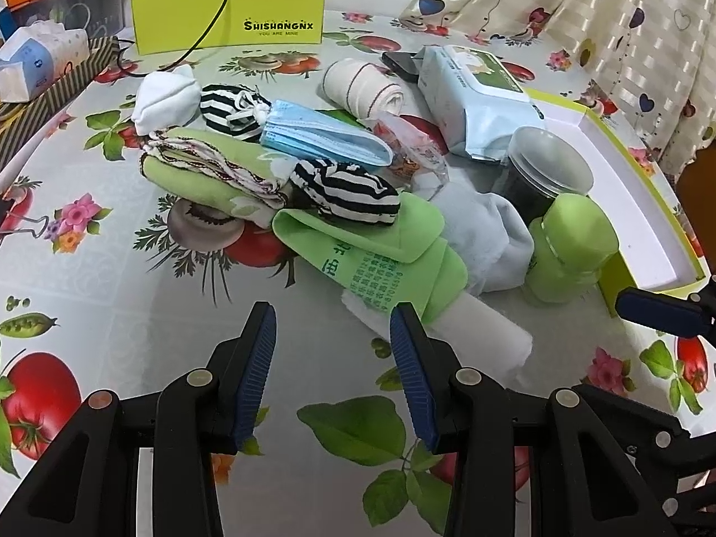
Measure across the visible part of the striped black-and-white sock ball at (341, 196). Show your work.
True size ~ 3.1 cm
Edges: (338, 218), (348, 163)
Size in the image = sqrt((348 - 338)**2 + (218 - 163)**2) = 56 px
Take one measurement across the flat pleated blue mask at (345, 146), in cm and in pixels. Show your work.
True size ~ 8.5 cm
Edges: (264, 120), (391, 161)
Size in the image = sqrt((391 - 264)**2 + (161 - 120)**2) = 133 px
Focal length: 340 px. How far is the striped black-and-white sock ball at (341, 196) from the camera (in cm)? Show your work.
Distance from the camera = focal length * true size / size in the image = 340 * 3.1 / 56 = 18.8 cm
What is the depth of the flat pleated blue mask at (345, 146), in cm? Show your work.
Distance from the camera = focal length * true size / size in the image = 340 * 8.5 / 133 = 21.7 cm
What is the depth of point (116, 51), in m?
0.395
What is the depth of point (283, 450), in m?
0.131
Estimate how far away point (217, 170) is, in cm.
19.8
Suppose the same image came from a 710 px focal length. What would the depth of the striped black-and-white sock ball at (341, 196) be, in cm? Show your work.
Distance from the camera = focal length * true size / size in the image = 710 * 3.1 / 56 = 39.3 cm
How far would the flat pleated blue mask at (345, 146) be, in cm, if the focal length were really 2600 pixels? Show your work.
Distance from the camera = focal length * true size / size in the image = 2600 * 8.5 / 133 = 166.2 cm
